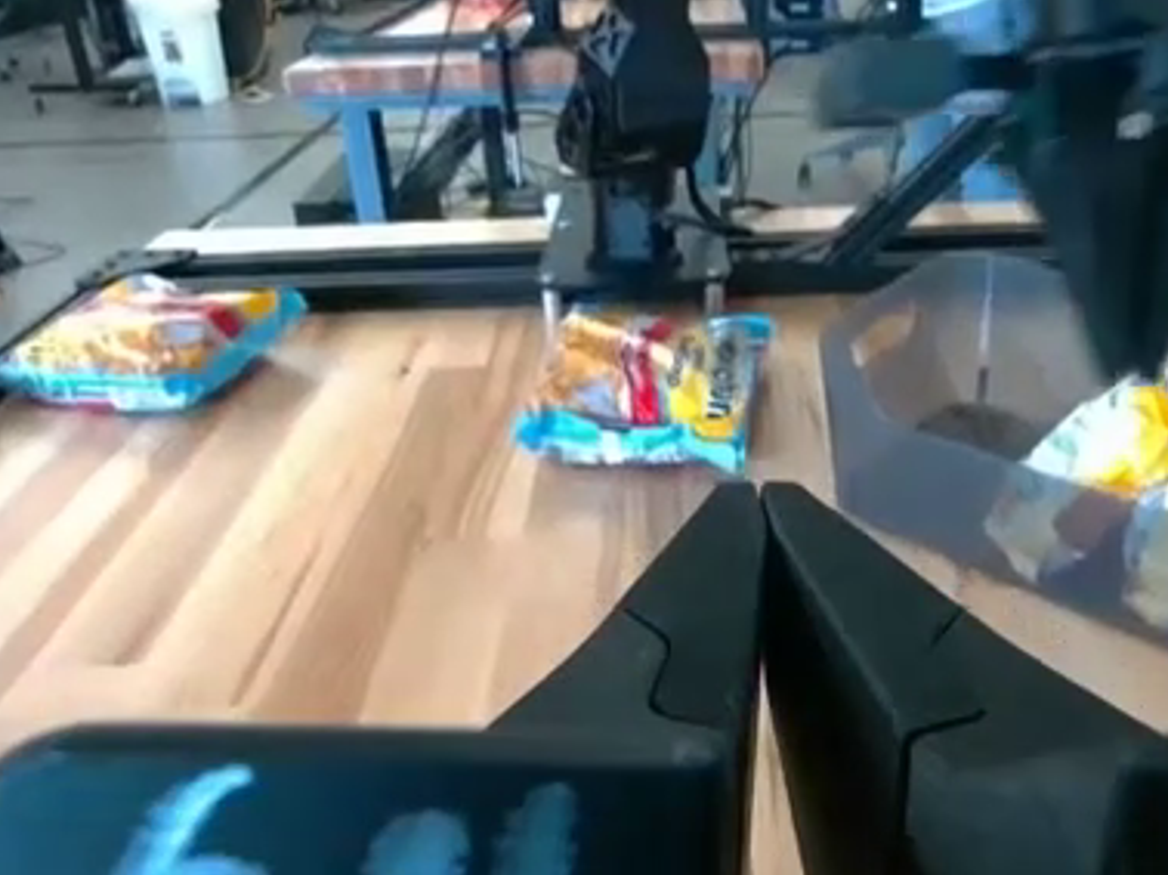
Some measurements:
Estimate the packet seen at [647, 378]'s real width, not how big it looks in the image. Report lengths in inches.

4.2 in

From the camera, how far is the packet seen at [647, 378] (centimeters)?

49.6 cm

